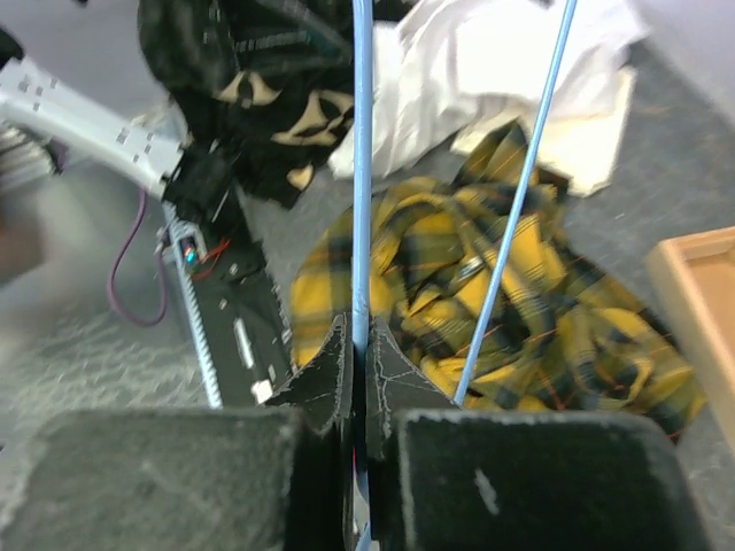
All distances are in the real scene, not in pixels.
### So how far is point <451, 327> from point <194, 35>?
Estimated: 17.9 inches.

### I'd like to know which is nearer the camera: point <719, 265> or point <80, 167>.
Point <719, 265> is closer to the camera.

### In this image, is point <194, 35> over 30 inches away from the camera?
No

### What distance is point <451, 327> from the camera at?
The camera is 18.0 inches from point <451, 327>.

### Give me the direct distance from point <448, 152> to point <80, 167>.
It's about 24.9 inches.

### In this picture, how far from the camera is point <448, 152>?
Roughly 27.1 inches.

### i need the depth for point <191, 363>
I'd say 23.7 inches.

